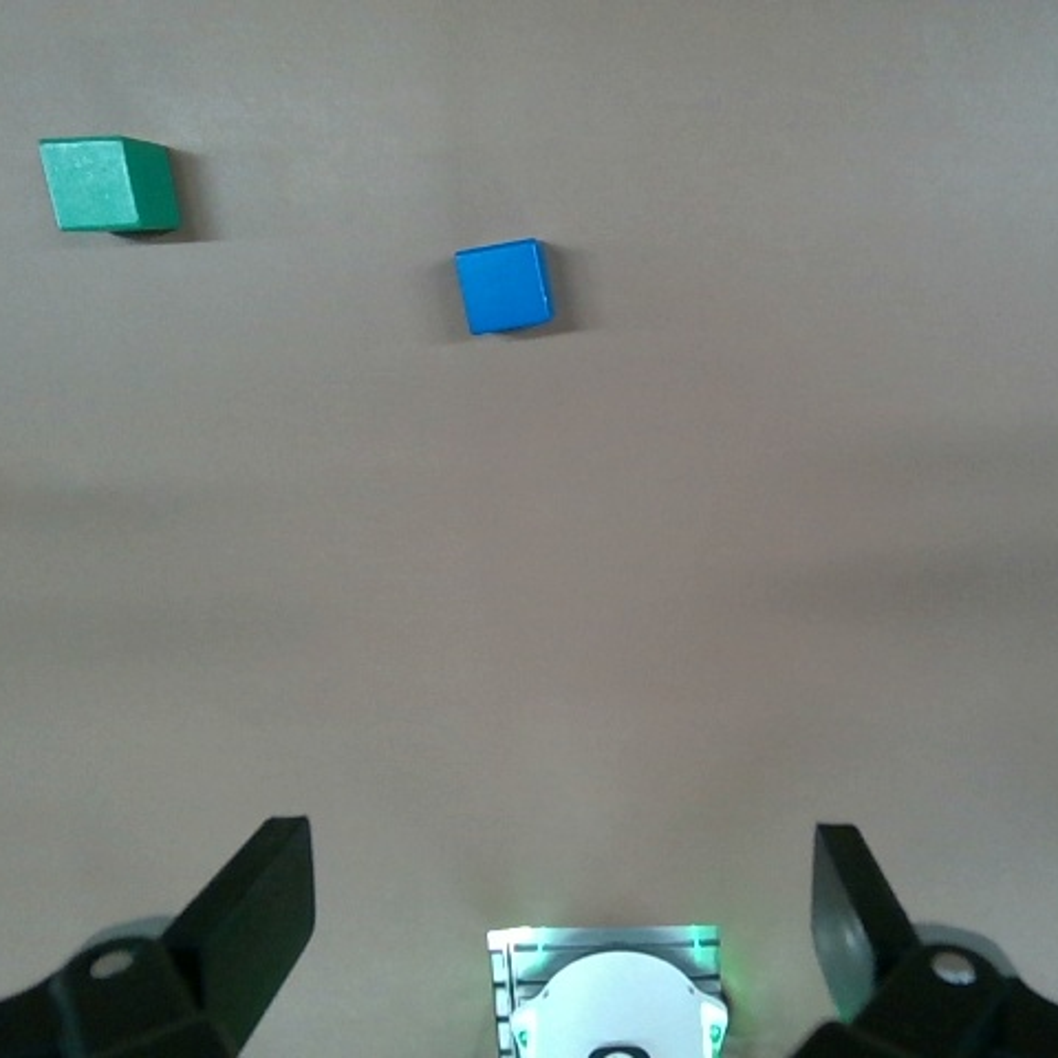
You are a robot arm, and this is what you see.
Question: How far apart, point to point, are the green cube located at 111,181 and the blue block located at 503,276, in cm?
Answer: 23.0 cm

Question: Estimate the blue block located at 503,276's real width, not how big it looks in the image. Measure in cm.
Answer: 5.3 cm

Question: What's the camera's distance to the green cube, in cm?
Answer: 48.9 cm

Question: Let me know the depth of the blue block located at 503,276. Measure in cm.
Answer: 51.6 cm

